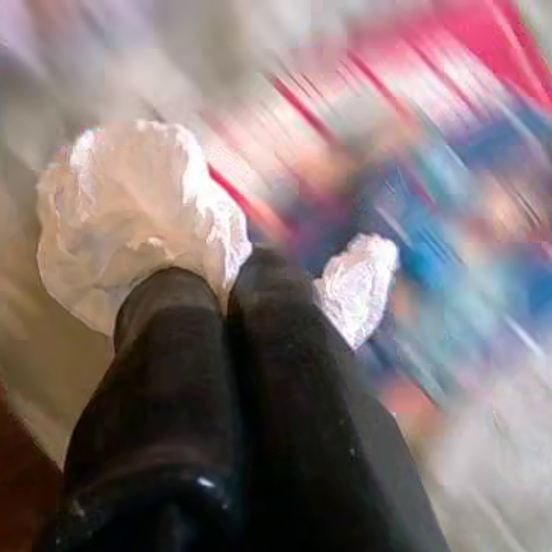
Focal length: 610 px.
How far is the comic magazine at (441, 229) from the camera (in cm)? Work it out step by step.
True size ≈ 14.1 cm
Edge pixels: (335, 41), (513, 357)
Size in the image = √((513 − 335)² + (357 − 41)²) = 363 px
Distance from the camera = focal length × true size / size in the image = 610 × 14.1 / 363 = 23.7 cm
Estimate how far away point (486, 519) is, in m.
0.252
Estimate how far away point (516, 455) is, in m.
0.250
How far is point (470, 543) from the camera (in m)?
0.252
